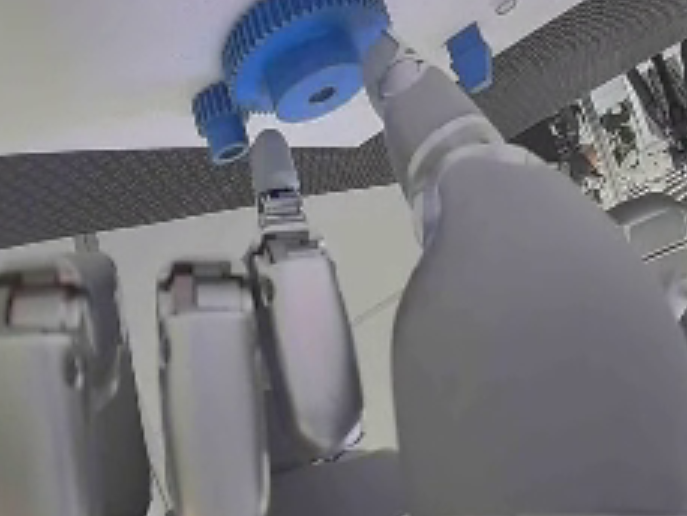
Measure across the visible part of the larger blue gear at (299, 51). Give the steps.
True span ≈ 5.6 cm
Edges: (230, 86), (386, 8)
Span in the image = √((386 - 230)² + (86 - 8)²) = 174 px
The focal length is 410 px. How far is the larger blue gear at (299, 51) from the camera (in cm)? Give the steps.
Depth = focal length × true span / span in the image = 410 × 5.6 / 174 = 13.2 cm
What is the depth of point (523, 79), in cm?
34.6
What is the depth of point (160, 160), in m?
0.195
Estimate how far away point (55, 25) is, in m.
0.080
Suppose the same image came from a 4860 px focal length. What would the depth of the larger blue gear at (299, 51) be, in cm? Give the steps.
Depth = focal length × true span / span in the image = 4860 × 5.6 / 174 = 156.4 cm
